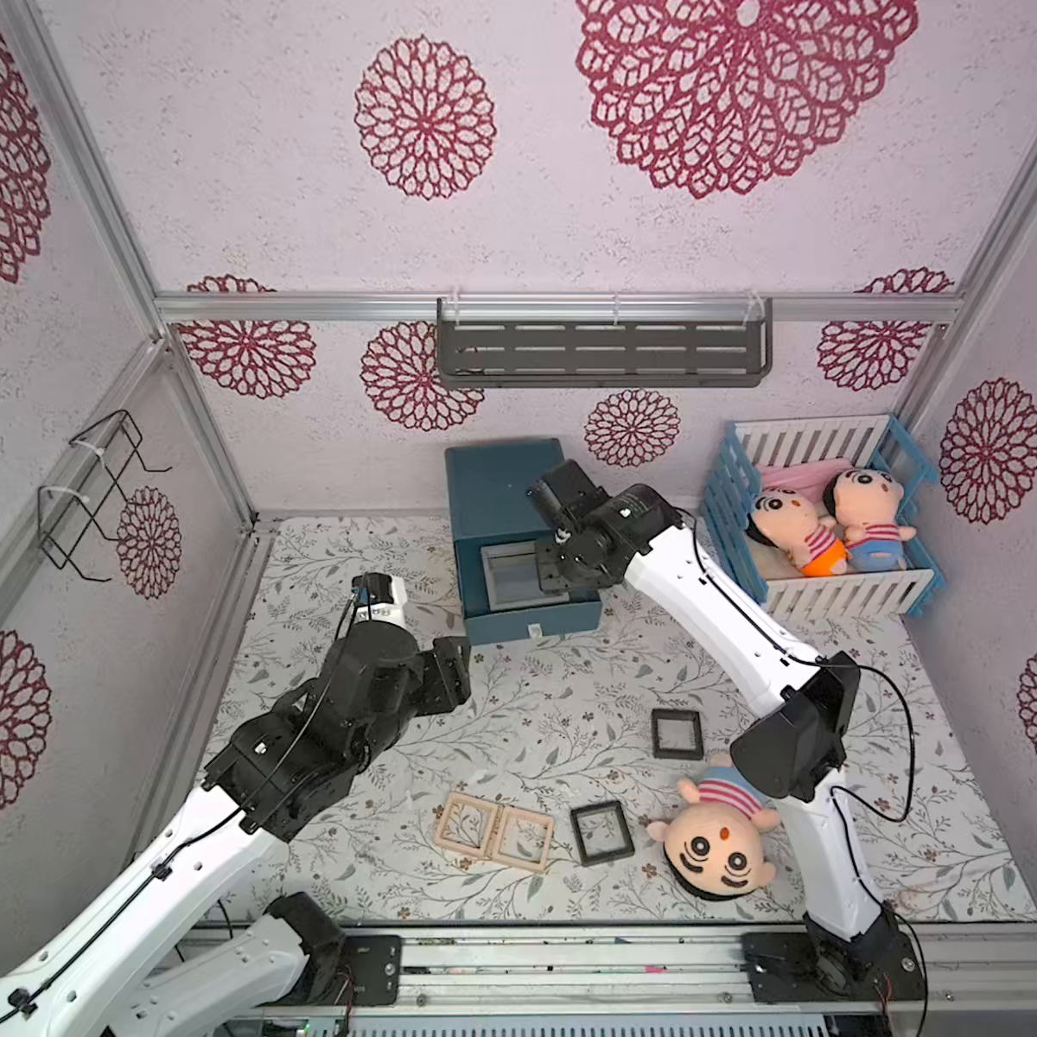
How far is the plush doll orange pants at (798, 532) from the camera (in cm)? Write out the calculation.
Edge pixels: (751, 502), (846, 562)
Physical size ≈ 18.0 cm
Size in pixels = sqrt((846 - 751)^2 + (562 - 502)^2) = 112 px
Focal length ≈ 640 px
Depth = focal length * physical size / size in pixels = 640 * 18.0 / 112 = 102.9 cm
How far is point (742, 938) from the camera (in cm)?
78.9
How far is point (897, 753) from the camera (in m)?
0.934
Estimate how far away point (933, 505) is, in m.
1.059
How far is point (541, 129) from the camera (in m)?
0.792
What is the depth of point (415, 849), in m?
0.847
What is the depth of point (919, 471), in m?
1.034
